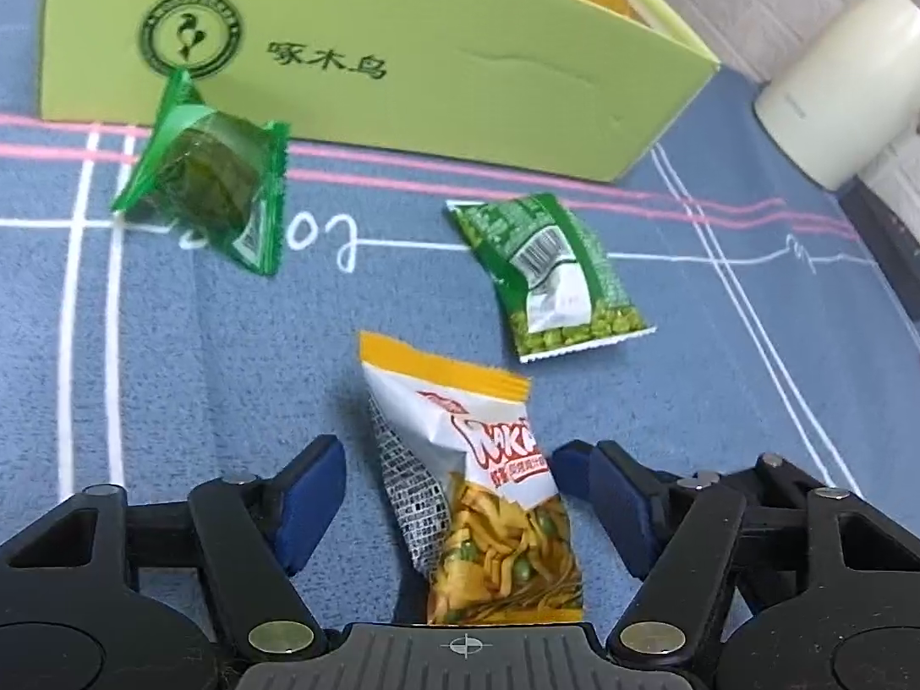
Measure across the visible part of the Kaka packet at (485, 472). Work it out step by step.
True size: about 4.0 cm
Edges: (387, 497), (544, 458)
Apparent size = sqrt((544 - 387)^2 + (497 - 458)^2) = 162 px
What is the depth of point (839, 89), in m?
0.506
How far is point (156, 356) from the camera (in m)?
0.157
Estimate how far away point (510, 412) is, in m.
0.157
